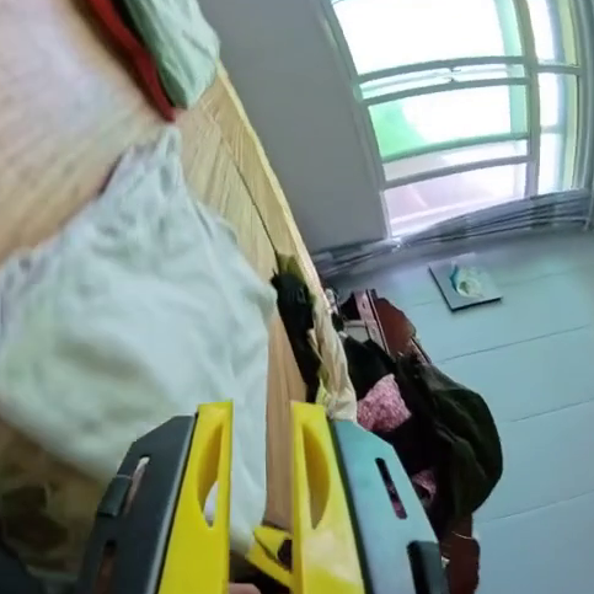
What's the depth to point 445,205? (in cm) 274.6 cm
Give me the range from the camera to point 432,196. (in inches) 105.3 in
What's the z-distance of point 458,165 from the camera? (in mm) 2479 mm
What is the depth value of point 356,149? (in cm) 229.4 cm
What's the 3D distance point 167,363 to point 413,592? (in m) 0.205 m
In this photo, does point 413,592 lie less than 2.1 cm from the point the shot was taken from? no
